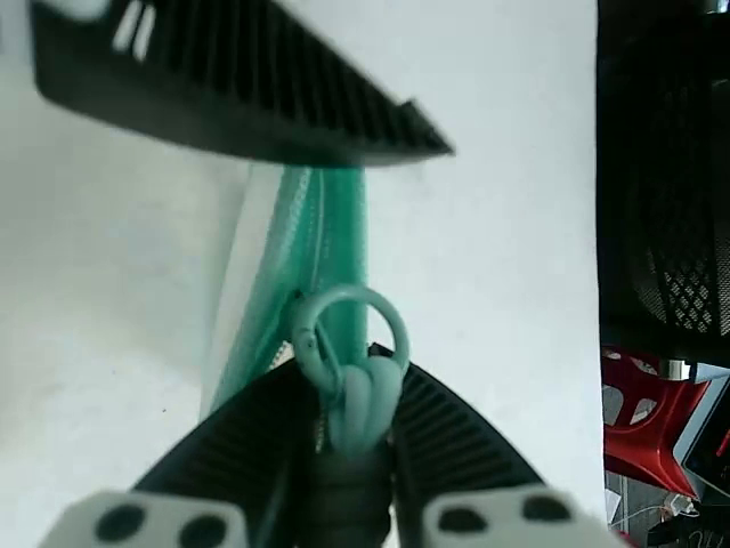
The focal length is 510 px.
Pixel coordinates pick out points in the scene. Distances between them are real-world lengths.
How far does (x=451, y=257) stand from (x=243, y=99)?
1.052 feet

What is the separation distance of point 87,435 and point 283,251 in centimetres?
23.1

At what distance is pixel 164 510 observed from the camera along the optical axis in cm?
7.7

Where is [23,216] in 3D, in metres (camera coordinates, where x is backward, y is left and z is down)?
(-0.264, 0.181, -0.030)

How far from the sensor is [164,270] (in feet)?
0.98

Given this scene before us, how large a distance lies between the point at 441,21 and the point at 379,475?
351 mm

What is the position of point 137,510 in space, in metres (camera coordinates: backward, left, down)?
(-0.077, 0.036, 0.035)

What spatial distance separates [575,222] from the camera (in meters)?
0.47

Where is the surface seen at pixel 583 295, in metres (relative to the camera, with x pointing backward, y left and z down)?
(-0.482, -0.193, 0.019)

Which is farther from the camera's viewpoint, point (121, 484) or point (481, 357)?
point (481, 357)

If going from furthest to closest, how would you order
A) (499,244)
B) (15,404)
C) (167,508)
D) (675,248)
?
(675,248), (499,244), (15,404), (167,508)

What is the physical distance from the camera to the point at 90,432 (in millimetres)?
289

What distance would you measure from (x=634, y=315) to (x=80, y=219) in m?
0.69

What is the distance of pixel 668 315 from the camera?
2.248ft

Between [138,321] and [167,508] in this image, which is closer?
[167,508]

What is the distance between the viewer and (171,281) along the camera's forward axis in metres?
0.30

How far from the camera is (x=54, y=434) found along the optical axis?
28.0 centimetres

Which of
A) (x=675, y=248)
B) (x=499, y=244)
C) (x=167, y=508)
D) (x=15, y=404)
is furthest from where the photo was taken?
(x=675, y=248)

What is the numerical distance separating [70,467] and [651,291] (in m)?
0.69

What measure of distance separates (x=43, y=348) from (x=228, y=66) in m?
0.25

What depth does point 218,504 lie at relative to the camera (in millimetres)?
80

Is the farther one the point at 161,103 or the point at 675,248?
the point at 675,248

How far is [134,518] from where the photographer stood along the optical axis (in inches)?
3.00
